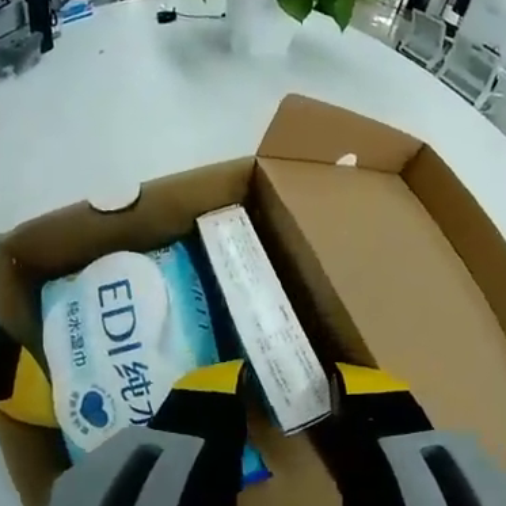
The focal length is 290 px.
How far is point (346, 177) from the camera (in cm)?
17.9
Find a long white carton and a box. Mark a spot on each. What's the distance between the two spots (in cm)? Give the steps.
Long white carton: at (278, 350), depth: about 11.7 cm
Box: at (402, 280), depth: about 13.4 cm
Difference across the image: about 6.8 cm
Depth difference = 13.4 - 11.7 = 1.7 cm
Total distance = sqrt(difference across the image^2 + depth difference^2) = sqrt(6.8^2 + 1.7^2) = 7.0 cm
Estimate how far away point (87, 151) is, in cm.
25.3
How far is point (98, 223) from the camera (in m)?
0.122
